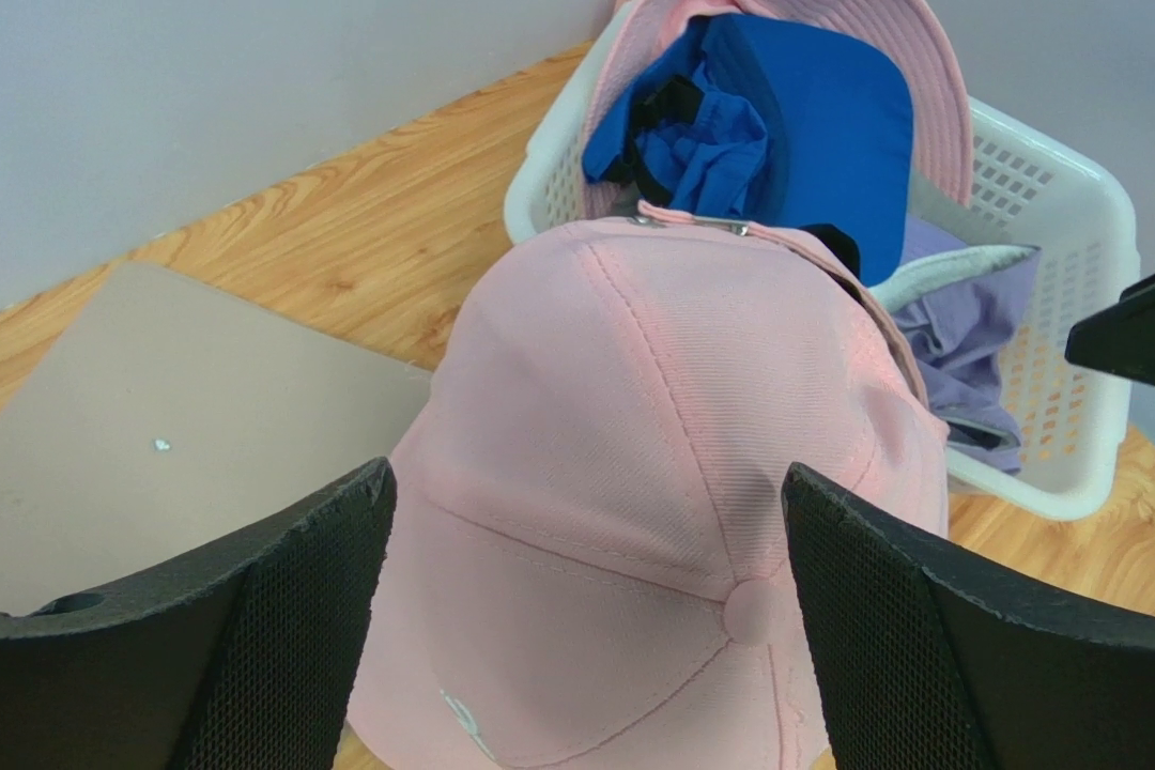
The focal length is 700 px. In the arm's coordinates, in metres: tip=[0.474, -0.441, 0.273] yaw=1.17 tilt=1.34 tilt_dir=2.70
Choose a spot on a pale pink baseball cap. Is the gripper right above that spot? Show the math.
Pale pink baseball cap: at (619, 482)
Where the gripper would land: (585, 484)
Error right in the image ~ 0.008 m
Error up in the image ~ 0.000 m
Image right, in the arm's axes = (cos(yaw), sin(yaw)) = (cos(1.17), sin(1.17)) = (0.390, 0.921)
Image up, in the arm's axes = (-sin(yaw), cos(yaw)) = (-0.921, 0.390)
Move = error right * image right + error up * image up = 0.008 * (0.390, 0.921) + 0.000 * (-0.921, 0.390) = (0.003, 0.007) m
New position = tip + move = (0.474, -0.441) + (0.003, 0.007) = (0.477, -0.434) m
Length of the move = sqrt(0.003**2 + 0.007**2) = 0.008 m
Lined up (within 0.02 m)? 0.008 < 0.02, so yes
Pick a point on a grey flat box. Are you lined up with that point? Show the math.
Grey flat box: at (138, 417)
Where the gripper would land: (585, 484)
Error right in the image ~ -0.209 m
Error up in the image ~ 0.103 m
Image right, in the arm's axes = (cos(yaw), sin(yaw)) = (cos(1.17), sin(1.17)) = (0.390, 0.921)
Image up, in the arm's axes = (-sin(yaw), cos(yaw)) = (-0.921, 0.390)
Move = error right * image right + error up * image up = -0.209 * (0.390, 0.921) + 0.103 * (-0.921, 0.390) = (-0.176, -0.152) m
New position = tip + move = (0.474, -0.441) + (-0.176, -0.152) = (0.298, -0.593) m
Length of the move = sqrt((-0.176)**2 + (-0.152)**2) = 0.233 m
Lined up (within 0.02 m)? 0.233 >= 0.02, so no
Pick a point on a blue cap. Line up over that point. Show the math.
Blue cap: at (798, 129)
Where the gripper would land: (585, 484)
Error right in the image ~ 0.160 m
Error up in the image ~ 0.300 m
Image right, in the arm's axes = (cos(yaw), sin(yaw)) = (cos(1.17), sin(1.17)) = (0.390, 0.921)
Image up, in the arm's axes = (-sin(yaw), cos(yaw)) = (-0.921, 0.390)
Move = error right * image right + error up * image up = 0.160 * (0.390, 0.921) + 0.300 * (-0.921, 0.390) = (-0.214, 0.264) m
New position = tip + move = (0.474, -0.441) + (-0.214, 0.264) = (0.260, -0.177) m
Length of the move = sqrt((-0.214)**2 + 0.264**2) = 0.340 m
Lined up to begin with (within 0.02 m)? 0.340 >= 0.02, so no
